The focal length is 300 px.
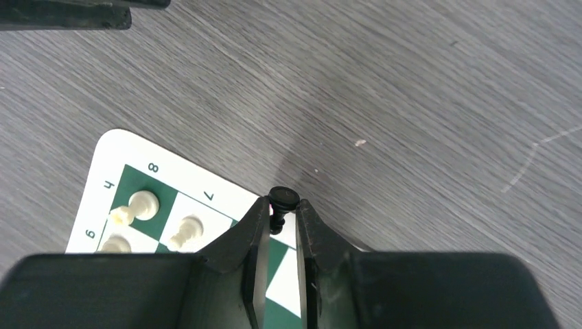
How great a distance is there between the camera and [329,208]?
0.170 metres

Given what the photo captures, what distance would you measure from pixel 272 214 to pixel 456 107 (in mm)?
109

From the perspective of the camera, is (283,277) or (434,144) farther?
(283,277)

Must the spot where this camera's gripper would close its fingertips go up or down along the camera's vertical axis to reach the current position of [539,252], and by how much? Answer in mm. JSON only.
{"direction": "down", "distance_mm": 28}

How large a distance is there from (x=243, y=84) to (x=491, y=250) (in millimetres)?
169

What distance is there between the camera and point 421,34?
0.486ft

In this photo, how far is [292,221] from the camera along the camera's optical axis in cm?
17.2

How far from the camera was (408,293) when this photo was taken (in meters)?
0.031

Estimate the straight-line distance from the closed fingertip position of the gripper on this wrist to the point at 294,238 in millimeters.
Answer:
35

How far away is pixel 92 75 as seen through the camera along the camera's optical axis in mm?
174

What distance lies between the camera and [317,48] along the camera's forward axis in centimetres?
15.5

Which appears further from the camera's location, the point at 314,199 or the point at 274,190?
the point at 314,199

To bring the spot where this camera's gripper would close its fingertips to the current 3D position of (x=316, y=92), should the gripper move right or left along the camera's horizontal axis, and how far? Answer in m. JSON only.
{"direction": "right", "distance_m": 0.018}

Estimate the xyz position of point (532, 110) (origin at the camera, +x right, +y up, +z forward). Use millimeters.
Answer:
(123, 29, 148)

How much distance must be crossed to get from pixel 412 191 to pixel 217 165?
111mm

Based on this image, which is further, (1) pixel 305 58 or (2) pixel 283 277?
(2) pixel 283 277

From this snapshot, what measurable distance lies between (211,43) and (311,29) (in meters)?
0.055

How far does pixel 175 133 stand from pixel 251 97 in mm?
50

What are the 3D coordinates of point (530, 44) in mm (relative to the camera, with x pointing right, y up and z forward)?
(118, 60, 143)

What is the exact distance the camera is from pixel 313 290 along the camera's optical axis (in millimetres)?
50

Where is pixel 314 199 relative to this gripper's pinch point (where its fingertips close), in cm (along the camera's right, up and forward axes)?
(1.9, 0.0, 2.0)

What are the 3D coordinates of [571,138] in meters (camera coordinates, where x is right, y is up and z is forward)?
(0.143, 0.015, 0.148)

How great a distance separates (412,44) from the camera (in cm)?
14.9

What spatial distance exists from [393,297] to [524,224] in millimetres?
173

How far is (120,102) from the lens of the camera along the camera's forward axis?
0.174 m
